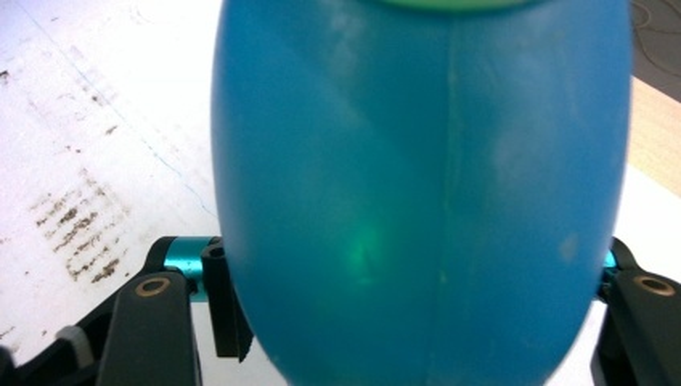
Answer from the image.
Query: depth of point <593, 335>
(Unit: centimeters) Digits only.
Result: 17.7
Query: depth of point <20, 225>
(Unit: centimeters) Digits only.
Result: 20.4
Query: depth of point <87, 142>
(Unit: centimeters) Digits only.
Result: 22.6
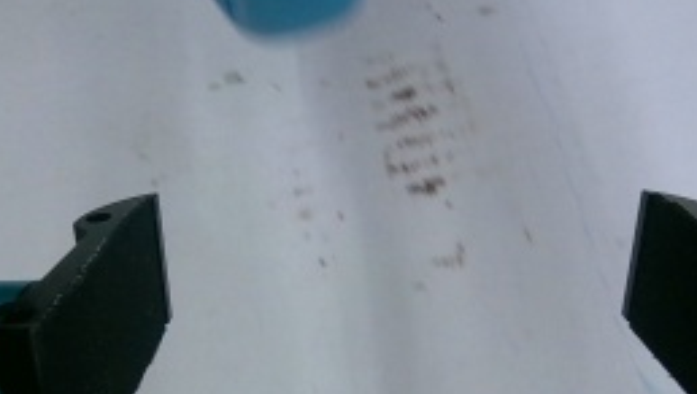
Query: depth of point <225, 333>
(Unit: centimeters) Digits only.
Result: 24.0
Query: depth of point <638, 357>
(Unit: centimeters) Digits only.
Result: 23.8
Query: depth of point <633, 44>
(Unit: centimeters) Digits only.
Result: 27.9
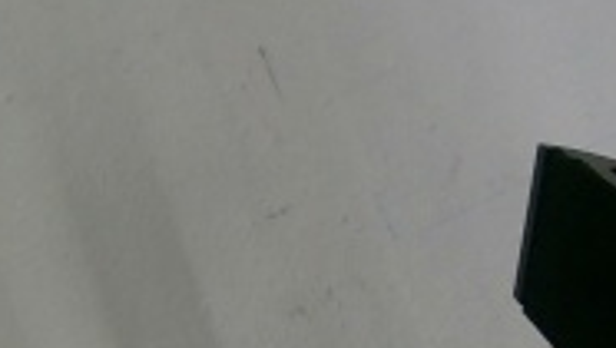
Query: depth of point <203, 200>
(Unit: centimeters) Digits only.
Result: 19.7
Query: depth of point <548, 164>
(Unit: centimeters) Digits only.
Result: 10.8
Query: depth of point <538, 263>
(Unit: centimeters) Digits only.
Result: 11.3
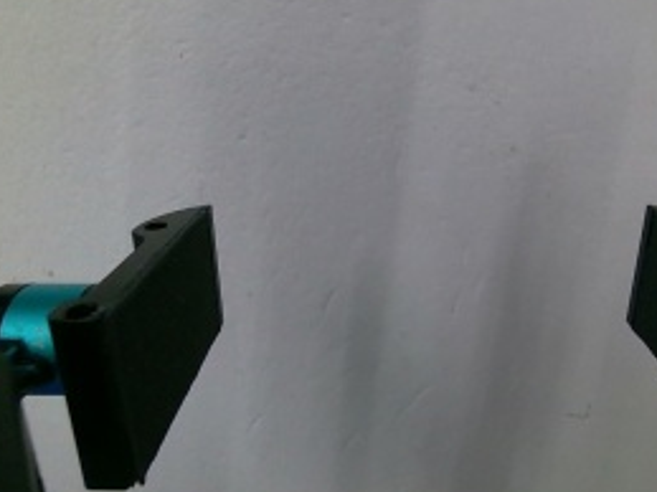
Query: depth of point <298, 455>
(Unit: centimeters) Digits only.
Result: 18.7
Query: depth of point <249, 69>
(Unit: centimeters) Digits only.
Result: 16.3
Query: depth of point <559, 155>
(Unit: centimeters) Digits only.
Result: 14.9
